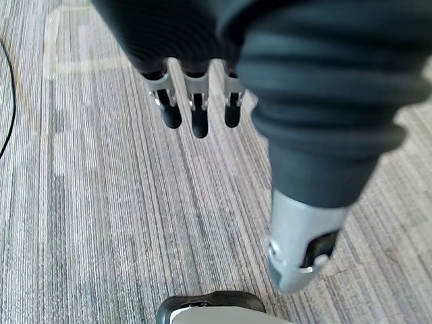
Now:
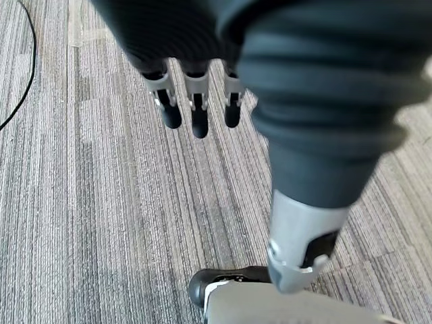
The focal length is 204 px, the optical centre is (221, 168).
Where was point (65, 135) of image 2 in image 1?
[38, 167]
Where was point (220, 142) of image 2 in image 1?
[190, 171]
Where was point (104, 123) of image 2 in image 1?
[77, 155]
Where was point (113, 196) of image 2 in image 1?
[84, 227]
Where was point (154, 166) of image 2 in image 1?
[125, 196]
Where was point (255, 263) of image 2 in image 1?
[221, 288]
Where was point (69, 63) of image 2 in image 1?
[43, 95]
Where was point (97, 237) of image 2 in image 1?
[67, 269]
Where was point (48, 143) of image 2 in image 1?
[20, 176]
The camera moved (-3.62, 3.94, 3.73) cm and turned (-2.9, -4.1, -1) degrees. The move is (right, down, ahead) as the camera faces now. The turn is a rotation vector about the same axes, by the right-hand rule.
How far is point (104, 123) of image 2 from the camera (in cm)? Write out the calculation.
Same point in image 1: (77, 155)
Lens distortion: small
Without the rotation = (77, 155) rotated by (2.9, 4.1, 1) degrees = (98, 143)
Shift in y = 143 − 123 = 20 px
Pixels from centre = 143 − 168 = -25 px
Depth = (focal length × move down − pixels from centre × move ahead) ÷ shift = (204 × 3.94 − (-25) × 3.73) ÷ 20 = (803.76 − (-93.25)) ÷ 20 = 897.01 ÷ 20 = 44.9 cm
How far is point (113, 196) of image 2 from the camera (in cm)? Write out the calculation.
Same point in image 1: (84, 227)
Lens distortion: small
Without the rotation = (84, 227) rotated by (2.9, 4.1, 1) degrees = (105, 212)
Shift in y = 212 − 196 = 16 px
Pixels from centre = 212 − 168 = 44 px
Depth = (focal length × move down − pixels from centre × move ahead) ÷ shift = (204 × 3.94 − 44 × 3.73) ÷ 16 = (803.76 − 164.12) ÷ 16 = 639.64 ÷ 16 = 40.0 cm
